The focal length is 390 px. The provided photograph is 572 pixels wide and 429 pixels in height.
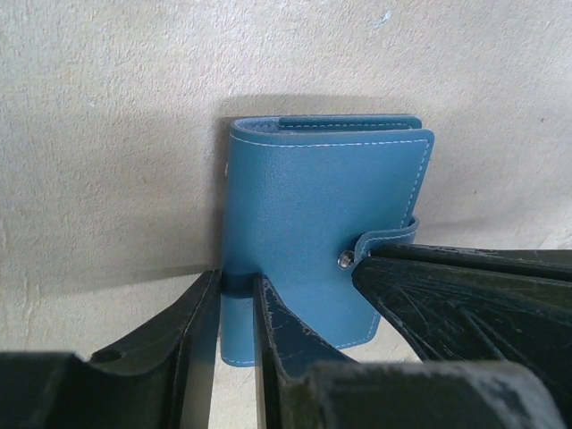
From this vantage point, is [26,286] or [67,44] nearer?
[67,44]

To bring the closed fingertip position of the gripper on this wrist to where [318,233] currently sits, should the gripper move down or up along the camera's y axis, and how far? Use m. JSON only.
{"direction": "up", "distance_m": 0.018}

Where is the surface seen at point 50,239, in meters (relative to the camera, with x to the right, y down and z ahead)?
(-0.080, 0.008, 0.124)

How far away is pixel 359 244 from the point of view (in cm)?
14.8

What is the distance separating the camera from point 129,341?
0.078m

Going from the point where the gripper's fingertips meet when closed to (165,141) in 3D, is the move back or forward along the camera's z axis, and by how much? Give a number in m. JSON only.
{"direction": "back", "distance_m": 0.023}

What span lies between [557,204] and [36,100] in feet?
0.820

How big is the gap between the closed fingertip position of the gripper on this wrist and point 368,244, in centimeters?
5.3

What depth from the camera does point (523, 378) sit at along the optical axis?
0.035 m

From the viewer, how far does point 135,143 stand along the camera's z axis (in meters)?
0.120

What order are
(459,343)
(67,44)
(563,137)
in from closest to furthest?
(67,44) < (459,343) < (563,137)

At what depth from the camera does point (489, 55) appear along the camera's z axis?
0.155m

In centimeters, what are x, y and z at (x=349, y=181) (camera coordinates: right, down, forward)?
(2.2, -1.1, 13.8)

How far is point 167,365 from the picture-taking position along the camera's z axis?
6.2cm

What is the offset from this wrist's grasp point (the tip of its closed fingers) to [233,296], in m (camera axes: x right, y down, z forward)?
(-0.001, 0.006, 0.001)

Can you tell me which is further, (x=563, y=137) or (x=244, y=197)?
(x=563, y=137)

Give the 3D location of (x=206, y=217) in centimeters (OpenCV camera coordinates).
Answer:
(-3.0, 0.1, 14.3)

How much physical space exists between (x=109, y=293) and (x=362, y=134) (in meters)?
0.110

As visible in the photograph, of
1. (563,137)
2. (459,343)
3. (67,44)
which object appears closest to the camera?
(67,44)

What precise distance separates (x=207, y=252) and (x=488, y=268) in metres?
0.098

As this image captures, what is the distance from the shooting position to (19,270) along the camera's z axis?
125 mm

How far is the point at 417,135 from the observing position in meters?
0.139

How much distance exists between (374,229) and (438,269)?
0.102 feet

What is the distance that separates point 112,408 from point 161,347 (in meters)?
0.036

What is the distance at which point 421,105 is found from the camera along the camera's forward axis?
0.154m

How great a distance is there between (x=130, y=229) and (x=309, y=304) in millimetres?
78
